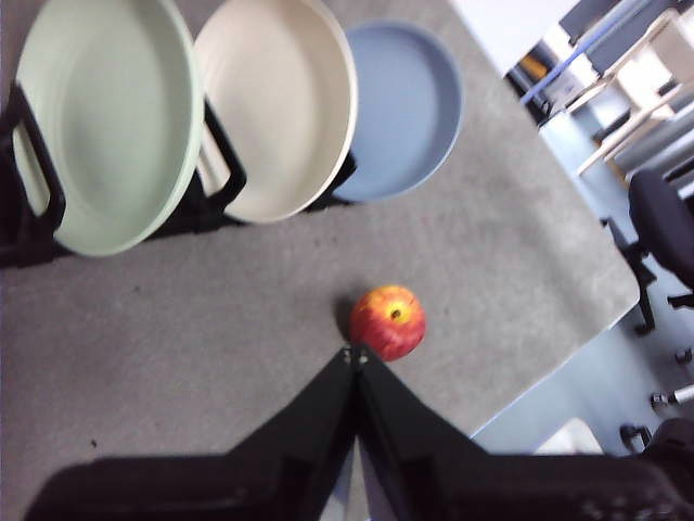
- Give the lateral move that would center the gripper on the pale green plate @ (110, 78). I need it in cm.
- Left by 18.0 cm
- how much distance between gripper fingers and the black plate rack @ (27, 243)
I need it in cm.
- Approximately 33.8 cm
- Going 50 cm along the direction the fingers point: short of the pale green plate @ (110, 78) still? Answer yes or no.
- No
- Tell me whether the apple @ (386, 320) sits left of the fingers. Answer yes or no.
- No
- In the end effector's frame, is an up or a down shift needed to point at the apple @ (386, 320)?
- Down
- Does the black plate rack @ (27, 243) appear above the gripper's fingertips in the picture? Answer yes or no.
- Yes
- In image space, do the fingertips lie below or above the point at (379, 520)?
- Above
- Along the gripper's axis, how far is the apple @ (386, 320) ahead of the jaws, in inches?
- Approximately 11.5 in
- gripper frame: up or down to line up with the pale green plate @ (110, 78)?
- Up
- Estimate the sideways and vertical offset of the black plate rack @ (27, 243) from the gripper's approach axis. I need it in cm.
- Left by 24.2 cm and down by 4.4 cm
